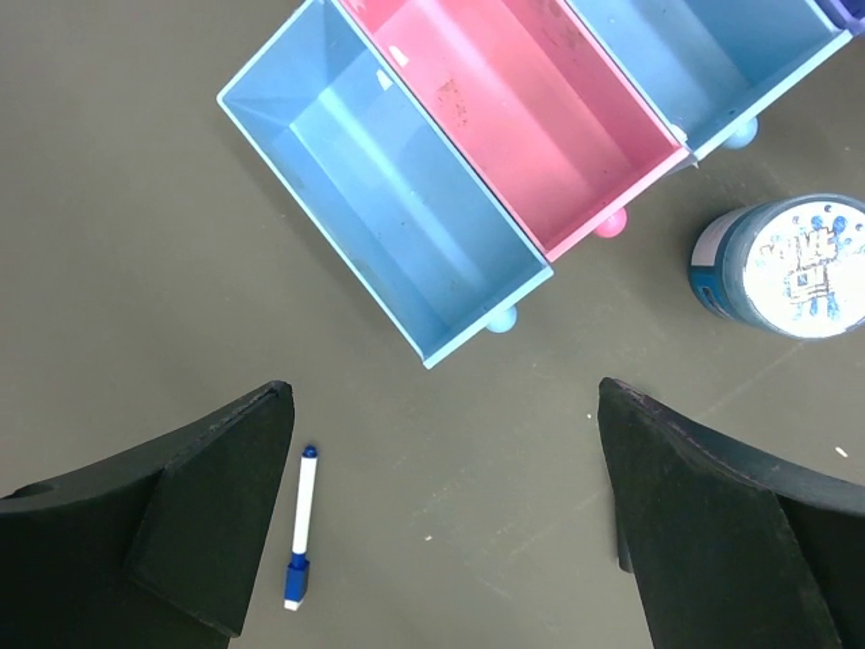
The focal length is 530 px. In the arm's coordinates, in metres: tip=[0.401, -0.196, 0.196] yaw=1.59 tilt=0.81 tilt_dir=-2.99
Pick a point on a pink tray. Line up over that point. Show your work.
Pink tray: pixel (521, 87)
Going straight down, the gripper lands at: (487, 338)
Error right in the picture ≈ 0.020 m
Error up in the picture ≈ 0.145 m
Picture right, in the arm's axes = (cos(yaw), sin(yaw)) = (cos(1.59), sin(1.59)) = (-0.019, 1.000)
Picture up, in the arm's axes = (-sin(yaw), cos(yaw)) = (-1.000, -0.019)
Move = error right × picture right + error up × picture up = 0.020 × (-0.019, 1.000) + 0.145 × (-1.000, -0.019) = (-0.145, 0.017) m
New position = tip + move = (0.401, -0.196) + (-0.145, 0.017) = (0.256, -0.179) m
Length of the move = √((-0.145)² + 0.017²) = 0.146 m
Lined up already (within 0.02 m)? 0.146 ≥ 0.02, so no
